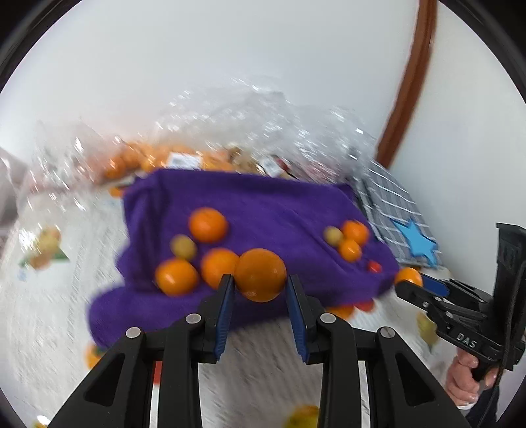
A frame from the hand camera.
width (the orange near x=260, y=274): 1.2 inches
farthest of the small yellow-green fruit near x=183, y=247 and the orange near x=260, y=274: The small yellow-green fruit
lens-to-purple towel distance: 11.9 inches
